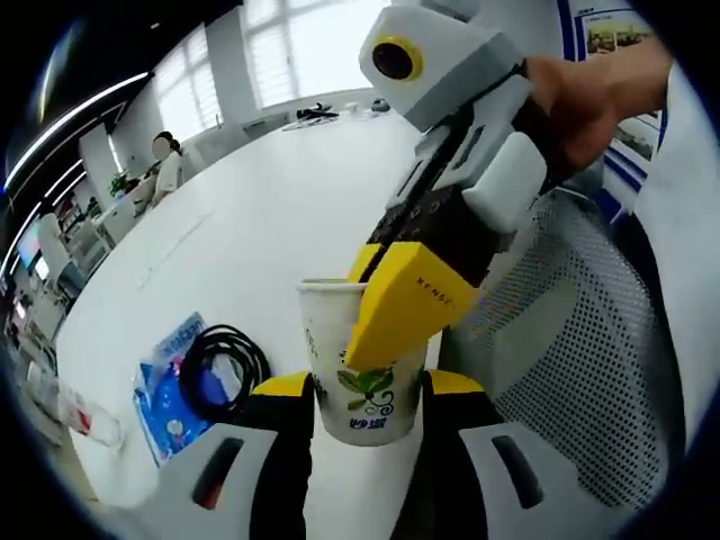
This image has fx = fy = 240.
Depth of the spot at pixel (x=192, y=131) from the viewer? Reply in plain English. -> Looking through the camera, the spot at pixel (x=192, y=131) is about 264.6 cm away.
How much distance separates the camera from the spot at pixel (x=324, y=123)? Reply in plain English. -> From the viewpoint of this photo, the spot at pixel (x=324, y=123) is 123.6 cm away.
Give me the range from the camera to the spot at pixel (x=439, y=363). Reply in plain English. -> Relative to the camera, the spot at pixel (x=439, y=363) sits at a depth of 21.0 cm.
